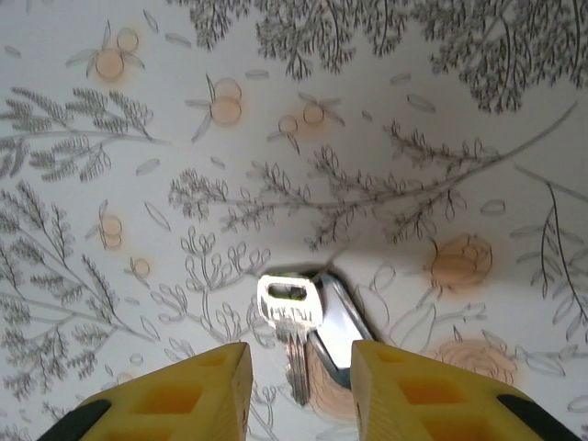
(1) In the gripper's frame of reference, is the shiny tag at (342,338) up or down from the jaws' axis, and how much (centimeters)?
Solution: Move the gripper 2 centimeters down.
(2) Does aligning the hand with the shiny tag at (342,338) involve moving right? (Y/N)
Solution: Y
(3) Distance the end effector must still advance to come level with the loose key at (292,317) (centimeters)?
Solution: About 3 centimeters along the axis.
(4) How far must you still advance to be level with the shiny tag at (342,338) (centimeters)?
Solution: 3 centimeters.
